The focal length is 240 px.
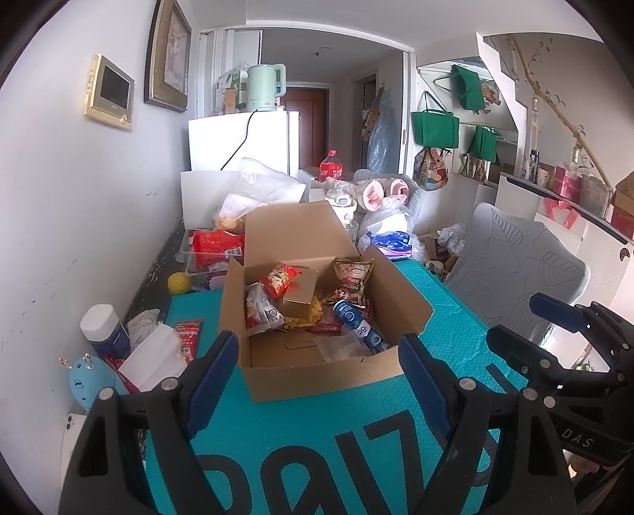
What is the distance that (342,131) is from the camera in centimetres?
310.5

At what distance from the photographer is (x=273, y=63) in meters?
2.041

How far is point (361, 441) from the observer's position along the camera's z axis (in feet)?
0.801

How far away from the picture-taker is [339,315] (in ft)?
1.300

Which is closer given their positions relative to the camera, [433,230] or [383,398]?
[383,398]

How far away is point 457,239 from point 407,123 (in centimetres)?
107.1

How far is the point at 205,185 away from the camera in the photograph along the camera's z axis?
56.4 centimetres

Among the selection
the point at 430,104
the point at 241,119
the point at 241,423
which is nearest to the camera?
the point at 241,423

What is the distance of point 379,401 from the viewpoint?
29.5cm

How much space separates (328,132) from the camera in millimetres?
3518

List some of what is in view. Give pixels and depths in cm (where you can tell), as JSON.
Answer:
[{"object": "open cardboard box", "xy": [317, 370], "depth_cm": 26.5}, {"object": "teal mat", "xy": [317, 444], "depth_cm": 24.3}, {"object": "white-capped jar", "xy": [105, 333]}, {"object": "small brown carton", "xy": [301, 297], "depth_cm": 37.6}, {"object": "brown snack bag", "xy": [353, 275], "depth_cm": 42.1}, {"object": "grey chair", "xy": [515, 269], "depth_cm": 49.6}]

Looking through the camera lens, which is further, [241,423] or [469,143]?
[469,143]

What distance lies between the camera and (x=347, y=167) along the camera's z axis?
3211 millimetres

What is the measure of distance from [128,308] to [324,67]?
315.6cm

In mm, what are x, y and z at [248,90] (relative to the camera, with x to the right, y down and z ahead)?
(-312, -818, 874)

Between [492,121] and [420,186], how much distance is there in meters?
1.350

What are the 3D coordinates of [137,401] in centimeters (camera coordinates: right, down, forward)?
(-6.3, 4.6, 5.8)

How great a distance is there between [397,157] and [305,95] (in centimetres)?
236.8
